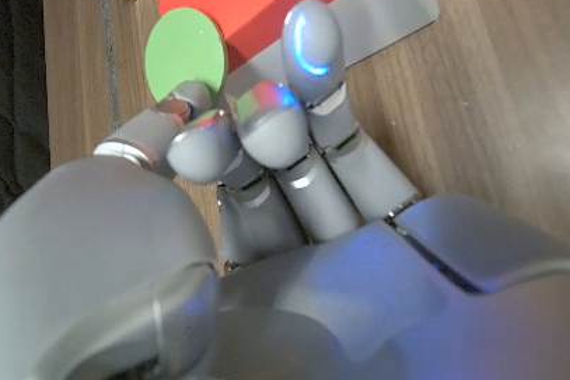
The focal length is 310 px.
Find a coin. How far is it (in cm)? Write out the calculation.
Pixel: (186, 49)
Edge pixels: (144, 57), (225, 47)
Apparent size = sqrt((225 - 144)**2 + (57 - 47)**2) = 82 px
Physical size ~ 3.6 cm
Depth = focal length * physical size / apparent size = 310 * 3.6 / 82 = 13.6 cm
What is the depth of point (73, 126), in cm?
48.7
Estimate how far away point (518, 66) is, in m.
0.132
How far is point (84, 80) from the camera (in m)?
0.463
